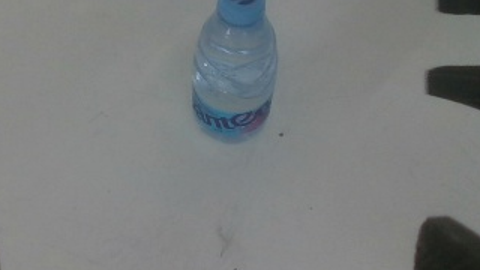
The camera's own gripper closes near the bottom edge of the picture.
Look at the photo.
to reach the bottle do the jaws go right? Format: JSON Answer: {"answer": true}
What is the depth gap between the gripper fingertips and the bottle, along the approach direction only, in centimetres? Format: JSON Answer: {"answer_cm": 34.6}
